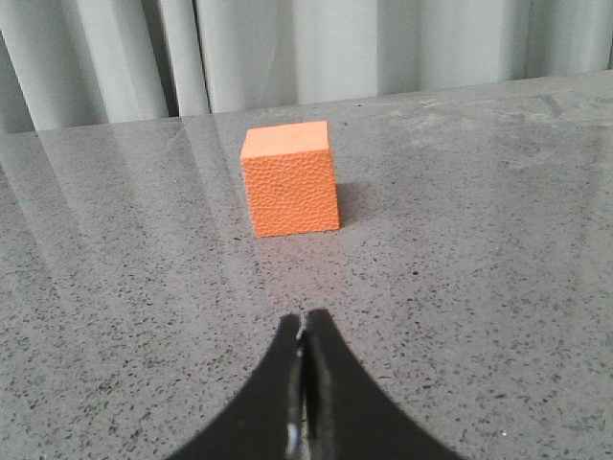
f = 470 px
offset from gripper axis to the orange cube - 1.6 cm to the left, 0.2 cm up
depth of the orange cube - 29.8 cm
